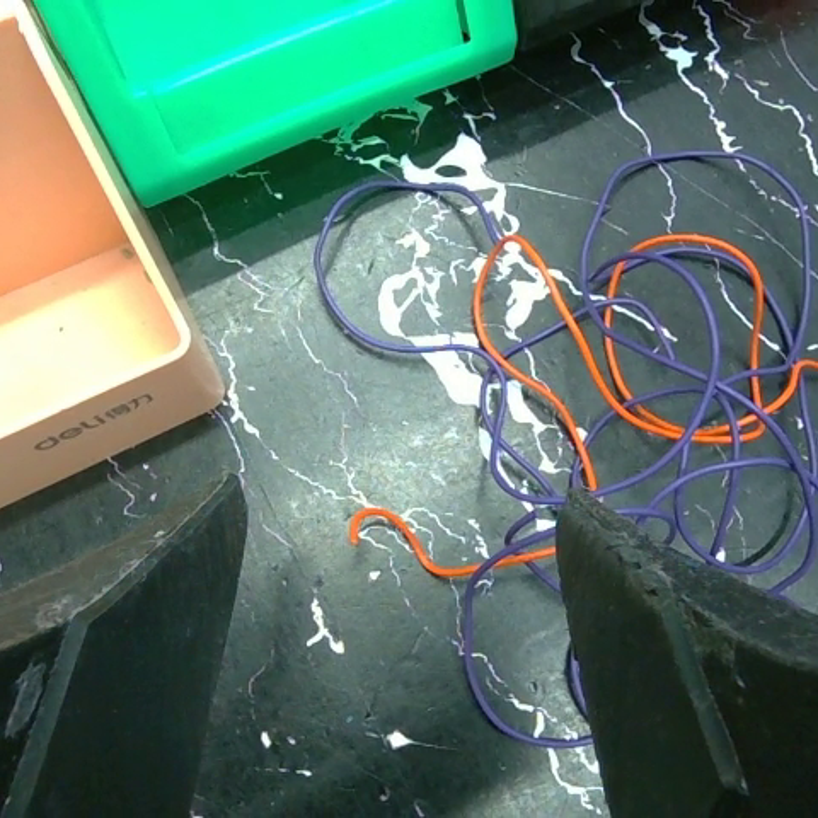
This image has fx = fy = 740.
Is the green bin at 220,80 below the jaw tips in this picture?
No.
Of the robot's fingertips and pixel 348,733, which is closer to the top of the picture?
The robot's fingertips are closer to the top edge than pixel 348,733.
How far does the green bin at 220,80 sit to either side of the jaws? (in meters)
Maybe 0.047 meters to the left.
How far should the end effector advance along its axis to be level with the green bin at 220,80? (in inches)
Around 4.4 inches to go.
